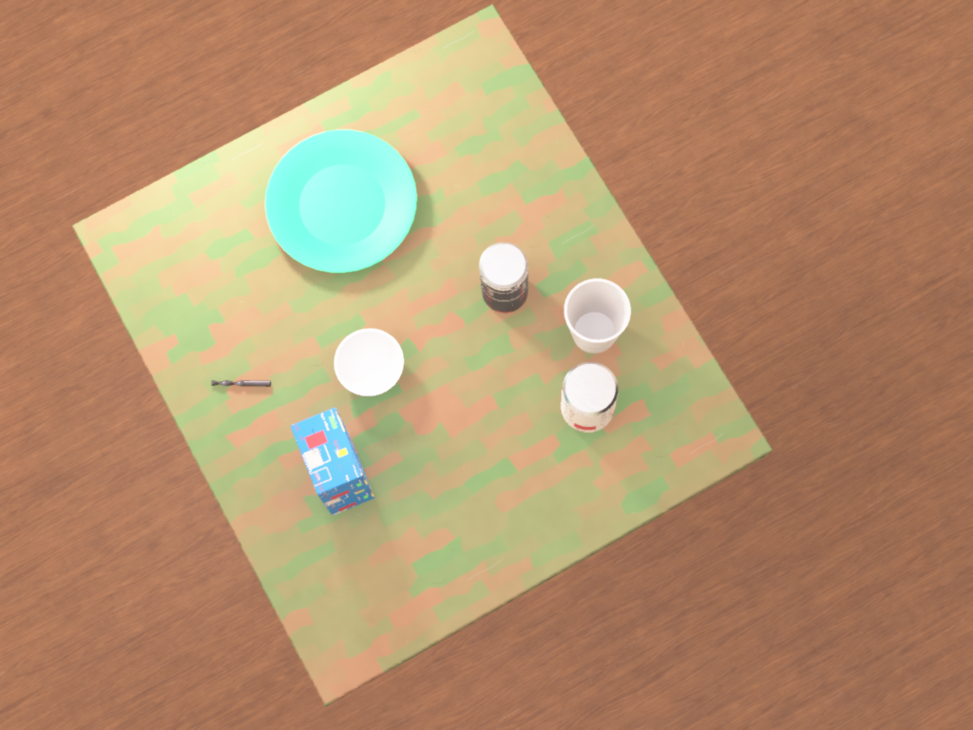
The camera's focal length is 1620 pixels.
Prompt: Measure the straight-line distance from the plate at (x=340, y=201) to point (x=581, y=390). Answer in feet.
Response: 1.5 ft

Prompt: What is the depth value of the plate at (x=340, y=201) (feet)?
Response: 7.7 ft

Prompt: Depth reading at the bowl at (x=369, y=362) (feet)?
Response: 7.5 ft

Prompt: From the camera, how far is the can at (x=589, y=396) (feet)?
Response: 7.0 ft

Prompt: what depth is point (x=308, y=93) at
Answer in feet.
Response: 11.1 ft

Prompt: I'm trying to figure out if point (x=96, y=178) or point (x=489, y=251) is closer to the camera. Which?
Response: point (x=489, y=251)

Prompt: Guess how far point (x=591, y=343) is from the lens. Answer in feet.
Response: 7.2 ft

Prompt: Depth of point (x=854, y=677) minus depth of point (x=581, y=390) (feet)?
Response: 2.9 ft

